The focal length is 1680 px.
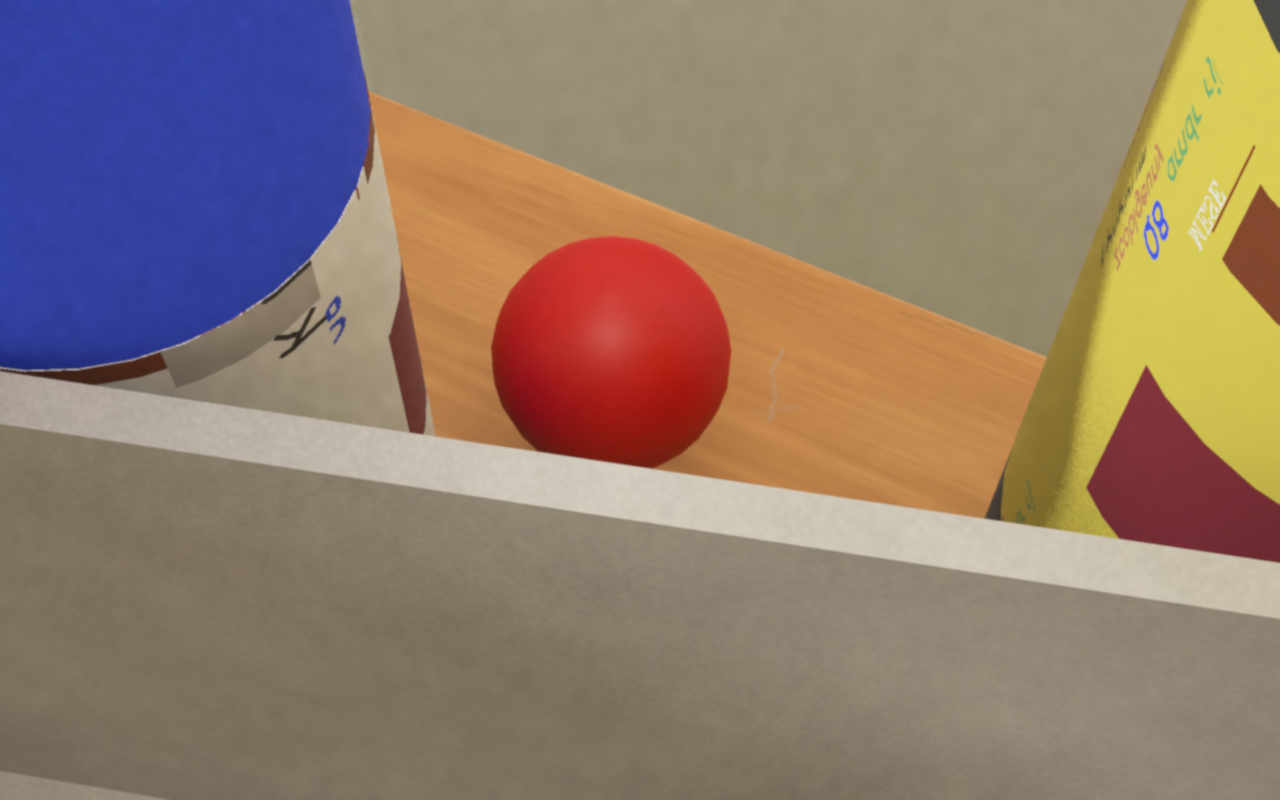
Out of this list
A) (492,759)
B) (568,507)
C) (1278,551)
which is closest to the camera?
(568,507)

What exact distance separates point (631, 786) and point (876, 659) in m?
0.058

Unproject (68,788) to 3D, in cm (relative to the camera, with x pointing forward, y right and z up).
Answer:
(25.9, -8.8, -6.0)

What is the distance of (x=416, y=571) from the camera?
17.0 centimetres

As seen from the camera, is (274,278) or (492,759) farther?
(492,759)

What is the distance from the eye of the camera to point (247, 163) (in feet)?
0.510

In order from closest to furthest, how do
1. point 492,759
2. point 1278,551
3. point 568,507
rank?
point 568,507 → point 1278,551 → point 492,759

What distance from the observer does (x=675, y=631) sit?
172 mm

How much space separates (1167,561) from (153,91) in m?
0.098

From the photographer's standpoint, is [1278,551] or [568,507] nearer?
[568,507]

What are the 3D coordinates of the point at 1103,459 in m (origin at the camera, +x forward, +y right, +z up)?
(0.197, 0.054, -0.007)

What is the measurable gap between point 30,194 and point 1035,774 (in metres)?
0.122

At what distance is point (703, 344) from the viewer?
26.7cm

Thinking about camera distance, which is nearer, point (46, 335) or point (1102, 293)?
point (46, 335)

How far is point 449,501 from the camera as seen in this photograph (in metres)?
0.155

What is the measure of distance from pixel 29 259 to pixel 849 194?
0.601 meters

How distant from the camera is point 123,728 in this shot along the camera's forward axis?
23.1 centimetres

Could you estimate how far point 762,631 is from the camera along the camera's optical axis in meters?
0.168

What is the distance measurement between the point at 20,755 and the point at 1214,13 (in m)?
0.195

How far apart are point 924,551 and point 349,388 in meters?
0.076

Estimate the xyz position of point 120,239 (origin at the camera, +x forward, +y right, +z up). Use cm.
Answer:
(15.2, -4.7, 1.4)

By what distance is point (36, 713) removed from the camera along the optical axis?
23.2 cm

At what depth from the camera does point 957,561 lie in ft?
0.494
